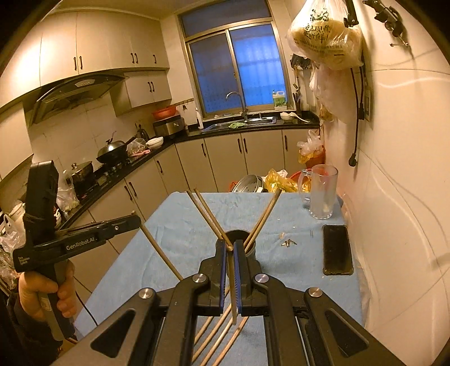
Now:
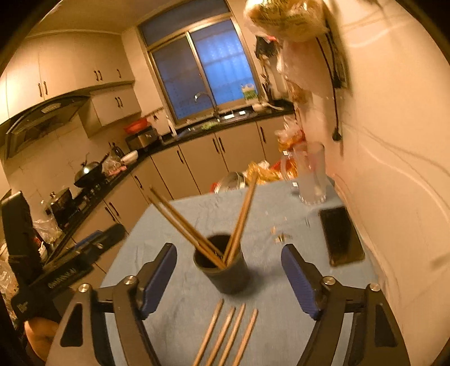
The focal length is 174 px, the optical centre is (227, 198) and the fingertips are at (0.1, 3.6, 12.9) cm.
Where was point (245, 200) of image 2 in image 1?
[267, 207]
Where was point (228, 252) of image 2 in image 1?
[244, 246]
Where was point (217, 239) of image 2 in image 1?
[234, 233]
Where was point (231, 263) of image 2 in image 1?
[244, 255]
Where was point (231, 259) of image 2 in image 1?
[244, 252]
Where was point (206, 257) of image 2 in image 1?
[225, 247]
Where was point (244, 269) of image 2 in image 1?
[254, 261]
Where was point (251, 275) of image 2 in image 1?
[259, 268]
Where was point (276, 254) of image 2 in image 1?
[281, 254]
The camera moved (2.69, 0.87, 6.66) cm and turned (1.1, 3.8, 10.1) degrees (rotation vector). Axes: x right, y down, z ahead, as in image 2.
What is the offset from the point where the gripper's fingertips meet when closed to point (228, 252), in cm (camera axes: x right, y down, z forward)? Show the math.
Same point in image 1: (244, 246)
Lens distortion: small
Corrected for the turn = (244, 246) rotated by (-1.1, -3.8, -10.1) degrees = (241, 247)
Disparity in x = 241 - 228 = 13 px
Pixels from centre = 241 - 227 = 14 px
Depth = (focal length × move right - pixels from centre × move ahead) / disparity = (174 × 2.69 - 14 × 6.66) / 13 = (468.06 - 93.24) / 13 = 374.82 / 13 = 28.8 cm
Right of the camera ≈ 0.1 cm
Down from the camera ≈ 9.1 cm
From the fingertips = (right, down, depth) - fingertips = (0.1, 9.1, 28.8) - (0.1, 3.6, 12.9) = (0.0, 5.5, 15.9) cm
Between the fingers? no
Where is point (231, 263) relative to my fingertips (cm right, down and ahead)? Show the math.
Same point in image 1: (244, 255)
Lens distortion: too large to triangulate
Depth by eye ≈ 24.6 cm
Right of the camera ≈ 0.5 cm
Down from the camera ≈ 9.6 cm
From the fingertips = (right, down, depth) - fingertips = (0.5, 9.6, 24.6) - (0.1, 3.6, 12.9) = (0.4, 6.0, 11.7) cm
Between the fingers? no
